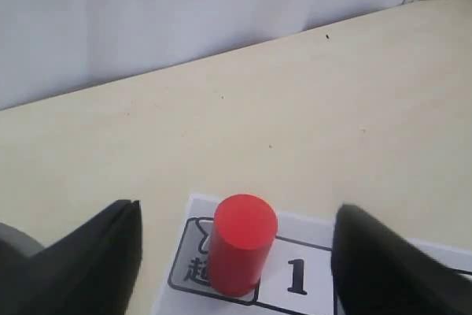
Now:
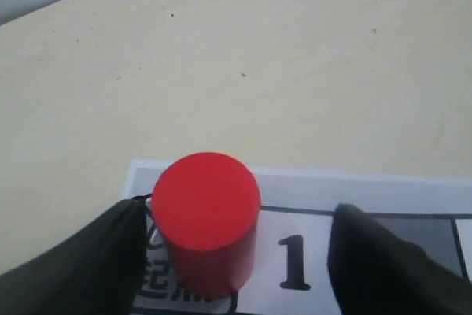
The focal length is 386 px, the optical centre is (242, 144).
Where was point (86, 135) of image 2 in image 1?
[158, 171]
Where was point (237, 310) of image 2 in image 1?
[258, 300]
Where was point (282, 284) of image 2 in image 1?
[288, 289]
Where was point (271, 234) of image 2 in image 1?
[282, 255]
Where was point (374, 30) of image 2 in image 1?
[365, 130]
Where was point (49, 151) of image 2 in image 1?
[132, 178]
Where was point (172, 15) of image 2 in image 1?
[222, 97]
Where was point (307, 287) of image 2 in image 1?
[305, 293]
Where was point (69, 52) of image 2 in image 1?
[148, 112]
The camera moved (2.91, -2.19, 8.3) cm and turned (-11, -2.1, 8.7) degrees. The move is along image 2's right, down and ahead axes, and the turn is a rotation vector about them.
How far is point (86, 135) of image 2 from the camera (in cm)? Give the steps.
Match in image 1: (158, 171)
Lens distortion: small
With the camera's turn undone = (158, 171) rotated by (11, 2.1, -8.7) degrees = (172, 108)
Parallax in x = 172 - 86 = 86 px
Pixels from centre = 172 - 242 = -70 px
Depth = (focal length * move right - pixels from centre * move ahead) / parallax = (386 * 2.91 - (-70) * 8.3) / 86 = (1123.26 - (-581)) / 86 = 1704.26 / 86 = 19.8 cm
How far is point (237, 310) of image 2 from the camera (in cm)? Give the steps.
Match in image 1: (258, 300)
Lens distortion: small
With the camera's turn undone = (258, 300) rotated by (11, 2.1, -8.7) degrees = (288, 215)
Parallax in y = 215 - 310 = -95 px
Pixels from centre = 215 - 144 = 71 px
Depth = (focal length * move down - pixels from centre * move ahead) / parallax = (386 * (-2.19) - 71 * 8.3) / (-95) = (-845.34 - 589.3) / (-95) = -1434.64 / (-95) = 15.1 cm
